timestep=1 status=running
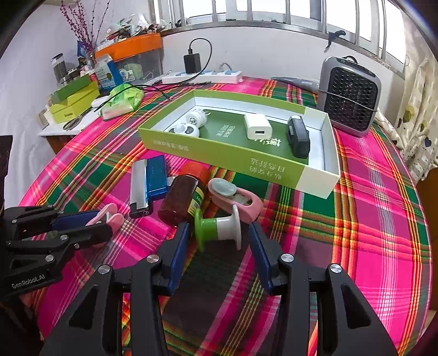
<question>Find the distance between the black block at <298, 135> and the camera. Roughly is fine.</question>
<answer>Depth: 179 millimeters.</answer>
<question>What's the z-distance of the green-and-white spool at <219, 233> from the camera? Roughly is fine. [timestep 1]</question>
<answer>Maybe 114 millimeters.</answer>
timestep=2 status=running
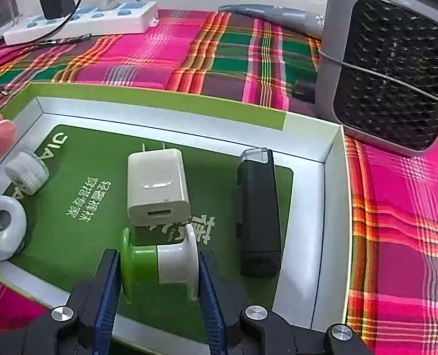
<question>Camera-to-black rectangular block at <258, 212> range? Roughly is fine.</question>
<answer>I'd say 137 millimeters.</answer>
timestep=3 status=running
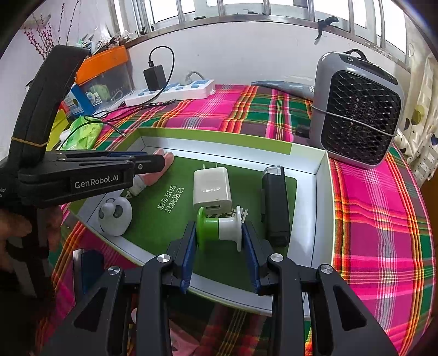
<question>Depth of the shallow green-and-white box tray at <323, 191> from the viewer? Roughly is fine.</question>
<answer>I'd say 131 millimeters.</answer>
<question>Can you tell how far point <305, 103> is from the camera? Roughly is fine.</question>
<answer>Close to 292 millimeters.</answer>
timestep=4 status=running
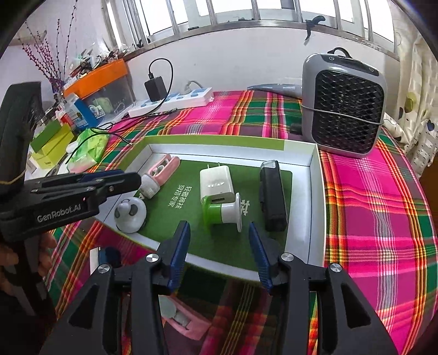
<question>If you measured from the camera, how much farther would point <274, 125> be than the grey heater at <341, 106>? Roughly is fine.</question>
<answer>It's 118 millimeters deeper.</answer>
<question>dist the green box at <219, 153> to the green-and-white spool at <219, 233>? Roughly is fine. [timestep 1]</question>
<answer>It's about 86 millimeters.</answer>
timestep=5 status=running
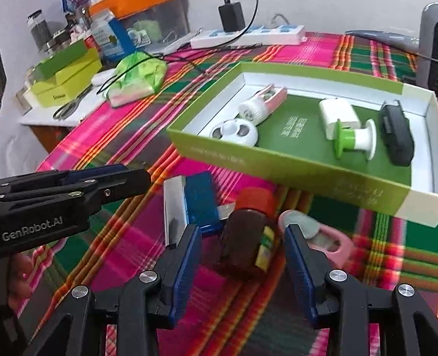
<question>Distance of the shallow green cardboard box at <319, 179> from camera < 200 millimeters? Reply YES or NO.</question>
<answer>YES</answer>
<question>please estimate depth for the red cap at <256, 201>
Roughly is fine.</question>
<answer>Somewhere near 147 millimeters.</answer>
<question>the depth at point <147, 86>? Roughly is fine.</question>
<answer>Roughly 350 millimeters.</answer>
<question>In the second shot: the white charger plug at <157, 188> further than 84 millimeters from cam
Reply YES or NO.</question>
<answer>YES</answer>
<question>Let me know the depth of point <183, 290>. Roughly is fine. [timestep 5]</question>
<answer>It's roughly 82 millimeters from the lens.</answer>
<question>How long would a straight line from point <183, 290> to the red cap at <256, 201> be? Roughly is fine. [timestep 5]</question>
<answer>That's roughly 80 millimeters.</answer>
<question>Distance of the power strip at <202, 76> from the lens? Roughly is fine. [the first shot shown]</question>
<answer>Close to 417 millimeters.</answer>
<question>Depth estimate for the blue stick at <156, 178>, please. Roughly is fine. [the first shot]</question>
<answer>I'd say 166 millimeters.</answer>
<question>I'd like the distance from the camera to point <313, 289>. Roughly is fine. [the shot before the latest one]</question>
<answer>Roughly 62 millimeters.</answer>
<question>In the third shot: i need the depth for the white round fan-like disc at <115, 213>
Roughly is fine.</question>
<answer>I'd estimate 138 millimeters.</answer>
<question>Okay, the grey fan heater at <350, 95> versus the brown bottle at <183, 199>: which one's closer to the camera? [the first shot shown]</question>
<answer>I'd say the brown bottle.</answer>
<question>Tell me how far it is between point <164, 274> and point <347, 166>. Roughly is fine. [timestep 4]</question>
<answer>My estimate is 231 millimeters.</answer>
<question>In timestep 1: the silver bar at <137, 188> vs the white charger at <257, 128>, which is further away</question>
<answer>The white charger is further.</answer>
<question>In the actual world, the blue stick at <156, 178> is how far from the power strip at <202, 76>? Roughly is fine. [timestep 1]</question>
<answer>Just about 395 millimeters.</answer>
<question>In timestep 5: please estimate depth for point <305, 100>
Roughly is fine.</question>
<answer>Maybe 246 millimeters.</answer>
